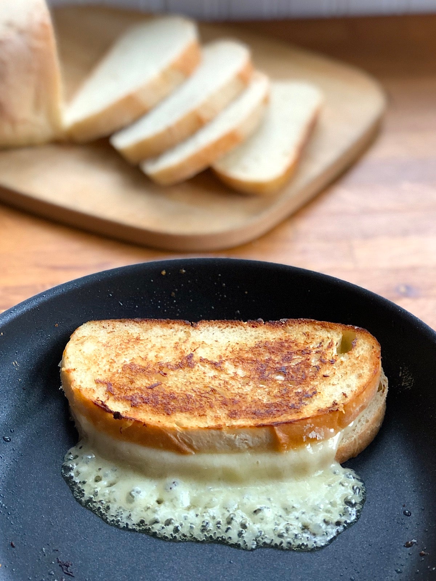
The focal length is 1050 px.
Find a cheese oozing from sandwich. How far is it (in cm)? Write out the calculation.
Location: (220, 482)
Opposite edges: (62, 470), (364, 494)
Span in pixels = √((364 − 62)² + (494 − 470)²) = 303 px
Real span ≈ 13.7 cm
Distance = focal length × real span ÷ span in pixels = 1050 × 13.7 ÷ 303 = 47.5 cm
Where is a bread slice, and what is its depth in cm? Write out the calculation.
Location: (226, 384)
Opposite edges: (61, 374), (384, 389)
Span in pixels = √((384 − 61)² + (389 − 374)²) = 323 px
Real span ≈ 15.5 cm
Distance = focal length × real span ÷ span in pixels = 1050 × 15.5 ÷ 323 = 50.4 cm
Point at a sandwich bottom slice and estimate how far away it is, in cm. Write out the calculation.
Location: (223, 426)
Opposite edges: (75, 419), (375, 433)
Span in pixels = √((375 − 75)² + (433 − 419)²) = 300 px
Real span ≈ 13.8 cm
Distance = focal length × real span ÷ span in pixels = 1050 × 13.8 ÷ 300 = 48.3 cm
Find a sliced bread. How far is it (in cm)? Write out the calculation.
Location: (189, 103)
Opposite edges: (125, 157), (249, 51)
Span in pixels = √((249 − 125)² + (157 − 51)²) = 163 px
Real span ≈ 11.6 cm
Distance = focal length × real span ÷ span in pixels = 1050 × 11.6 ÷ 163 = 74.7 cm
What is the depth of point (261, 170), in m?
0.714
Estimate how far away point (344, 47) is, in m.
0.949
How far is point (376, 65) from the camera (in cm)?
92.1
